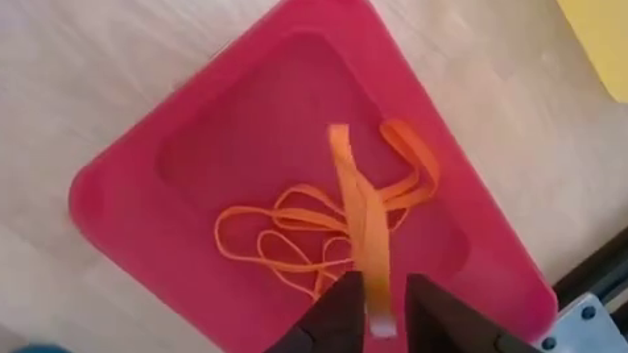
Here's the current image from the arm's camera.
**Question:** From the jaws, how far left or right is the shallow red plastic basket seen at (230, 142) in cm? Roughly is fine. Leave out the unit. Use signs: + is right.
**Answer:** -7

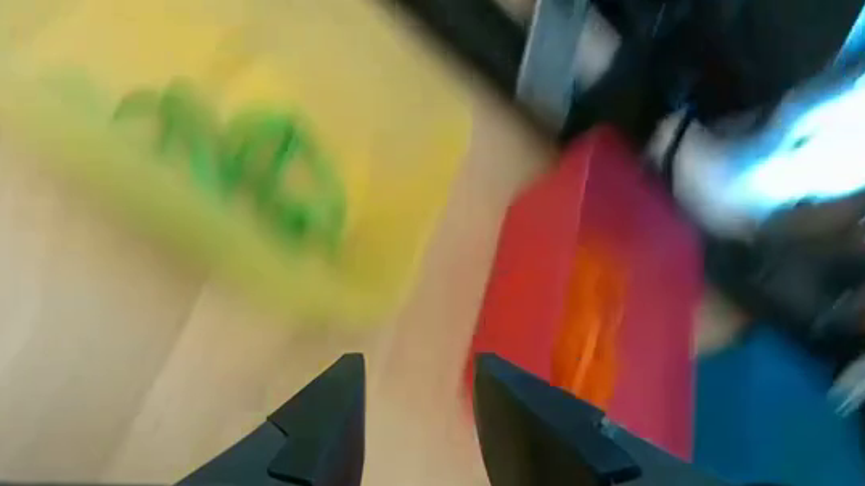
**Question:** From the jaws, how far left or right is the yellow basket seen at (311, 57) in cm? Roughly is fine. Leave out the unit. Positive means right.
**Answer:** -5

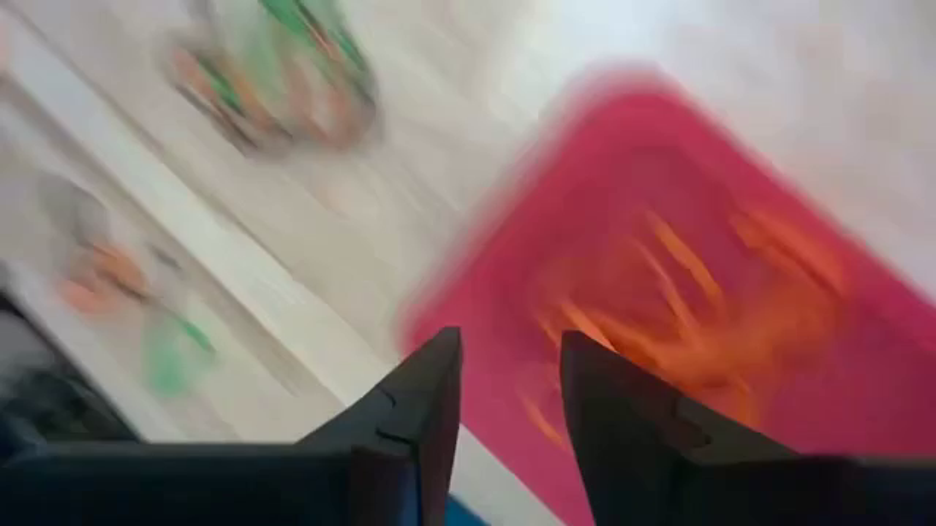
**Question:** From the jaws, how far left or right is the shallow red plastic basket seen at (638, 158) in cm? Roughly is fine. Leave out the unit. Count right as positive.
**Answer:** 6

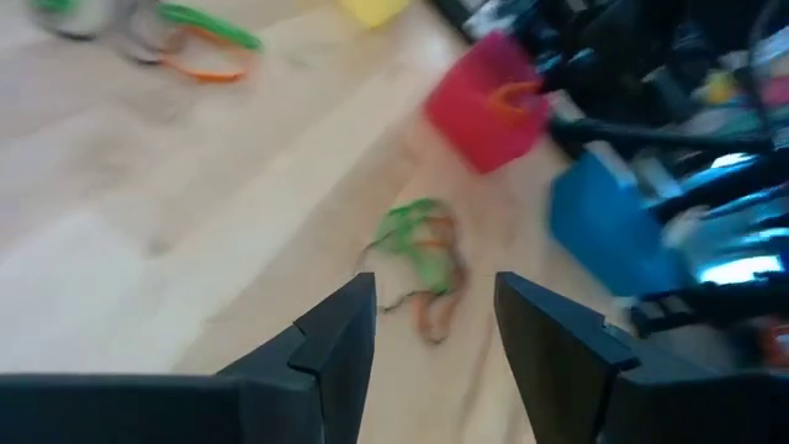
**Question:** From the jaws, how far left or right is the shallow red plastic basket seen at (486, 109) in cm? Roughly is fine. Leave out the unit. Use signs: + is right.
**Answer:** 8

